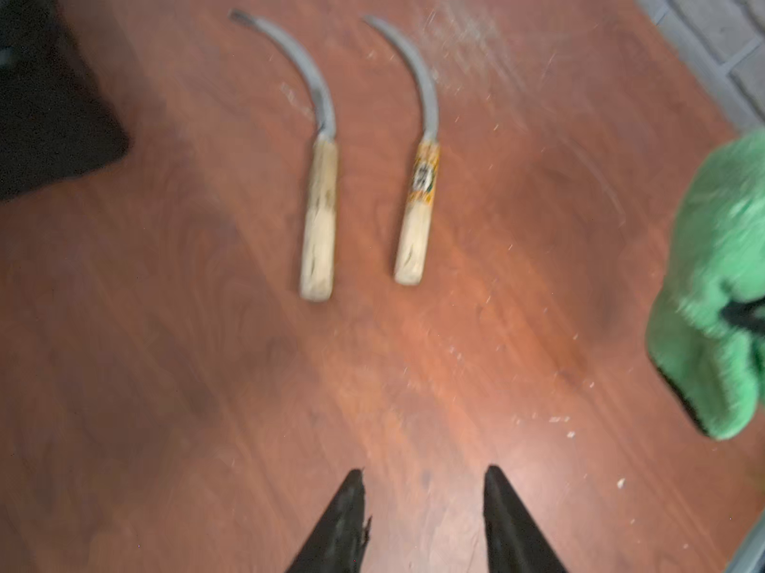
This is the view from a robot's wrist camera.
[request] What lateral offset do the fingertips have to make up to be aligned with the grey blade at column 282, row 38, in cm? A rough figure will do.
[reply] left 14 centimeters
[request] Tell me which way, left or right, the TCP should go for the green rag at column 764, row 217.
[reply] right
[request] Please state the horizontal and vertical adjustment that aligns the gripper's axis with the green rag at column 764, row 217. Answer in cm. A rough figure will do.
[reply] right 16 centimeters, up 5 centimeters
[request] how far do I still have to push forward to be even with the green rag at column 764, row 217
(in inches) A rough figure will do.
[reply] 4 inches
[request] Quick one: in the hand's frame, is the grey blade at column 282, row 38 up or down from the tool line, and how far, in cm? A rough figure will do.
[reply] up 16 centimeters
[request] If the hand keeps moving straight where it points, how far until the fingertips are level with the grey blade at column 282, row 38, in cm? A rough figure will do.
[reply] 33 centimeters
